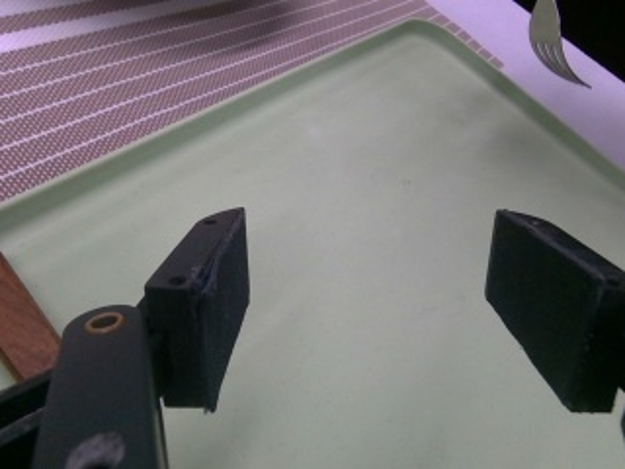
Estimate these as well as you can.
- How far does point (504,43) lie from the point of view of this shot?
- 40.3cm
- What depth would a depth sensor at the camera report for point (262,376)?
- 15.7cm
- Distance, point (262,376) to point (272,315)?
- 2.4cm
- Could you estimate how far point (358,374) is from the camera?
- 17.0cm
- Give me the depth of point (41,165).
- 17.6cm
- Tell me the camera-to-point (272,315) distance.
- 17.1cm
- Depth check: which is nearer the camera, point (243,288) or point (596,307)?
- point (596,307)
